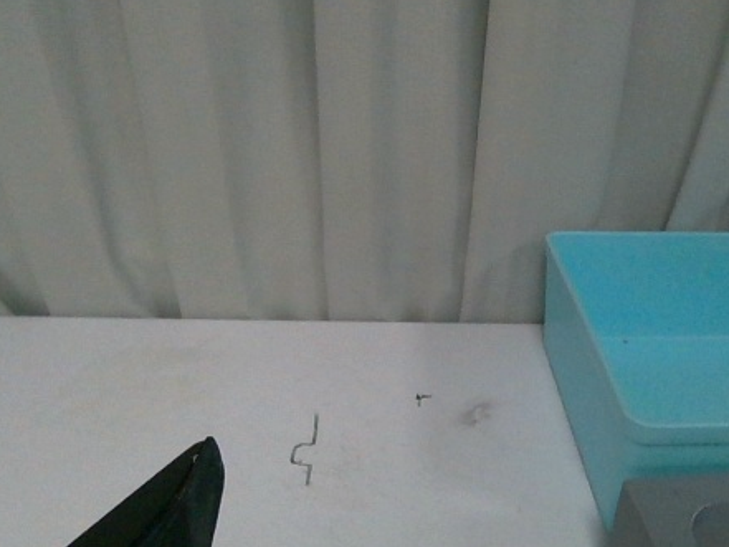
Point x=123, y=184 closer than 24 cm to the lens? no
